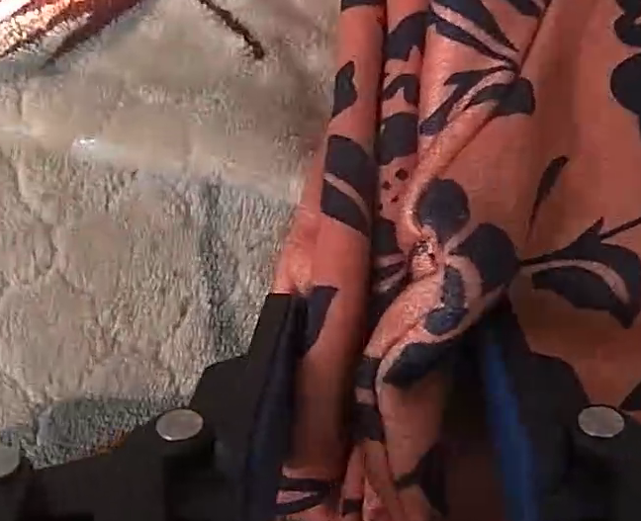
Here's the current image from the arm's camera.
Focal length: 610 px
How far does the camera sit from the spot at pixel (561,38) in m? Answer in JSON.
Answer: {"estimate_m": 0.114}
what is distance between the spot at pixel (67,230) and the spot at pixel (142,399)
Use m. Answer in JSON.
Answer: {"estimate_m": 0.043}
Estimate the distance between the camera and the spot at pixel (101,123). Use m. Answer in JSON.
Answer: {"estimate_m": 0.139}
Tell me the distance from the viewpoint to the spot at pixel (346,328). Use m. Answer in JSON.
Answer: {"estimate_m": 0.107}
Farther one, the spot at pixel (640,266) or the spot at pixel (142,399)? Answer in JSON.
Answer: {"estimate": "spot at pixel (142,399)"}
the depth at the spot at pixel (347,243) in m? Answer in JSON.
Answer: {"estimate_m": 0.110}
